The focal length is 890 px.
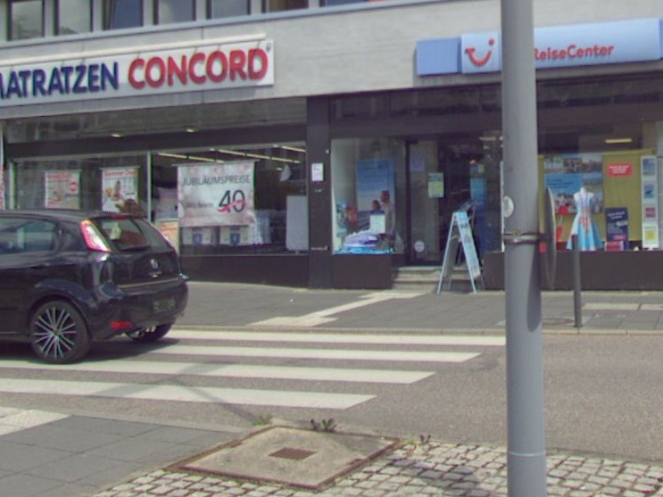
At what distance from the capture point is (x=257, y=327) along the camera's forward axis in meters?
10.9

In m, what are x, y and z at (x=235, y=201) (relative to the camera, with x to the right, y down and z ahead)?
(-1.79, -0.88, 17.10)

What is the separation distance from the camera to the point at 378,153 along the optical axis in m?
18.6

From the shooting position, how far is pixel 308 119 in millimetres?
16288

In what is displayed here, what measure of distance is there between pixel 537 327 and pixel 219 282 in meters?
3.52

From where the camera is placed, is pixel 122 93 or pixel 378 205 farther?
pixel 122 93

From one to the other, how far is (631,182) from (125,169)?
476 inches

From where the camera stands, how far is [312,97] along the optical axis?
16.1 m

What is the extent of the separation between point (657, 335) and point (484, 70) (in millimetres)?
6728

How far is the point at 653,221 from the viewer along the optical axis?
14325 mm

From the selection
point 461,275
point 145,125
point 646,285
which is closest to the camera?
point 646,285

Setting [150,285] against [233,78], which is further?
[233,78]

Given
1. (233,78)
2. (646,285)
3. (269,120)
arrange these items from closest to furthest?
(646,285)
(233,78)
(269,120)

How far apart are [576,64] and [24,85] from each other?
11.1 meters

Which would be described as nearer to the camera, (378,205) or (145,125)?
(378,205)

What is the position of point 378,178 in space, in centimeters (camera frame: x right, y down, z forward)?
(91, -127, 1653)

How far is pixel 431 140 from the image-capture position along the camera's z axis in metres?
16.3

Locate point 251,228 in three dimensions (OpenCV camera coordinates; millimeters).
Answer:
(-1497, -382, 17252)

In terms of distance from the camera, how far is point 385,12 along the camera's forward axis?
15.4m

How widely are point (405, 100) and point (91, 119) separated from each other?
6792mm

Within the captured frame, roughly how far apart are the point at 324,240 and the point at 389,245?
4.22ft

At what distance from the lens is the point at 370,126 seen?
1581 cm

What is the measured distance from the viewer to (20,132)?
64.2 feet
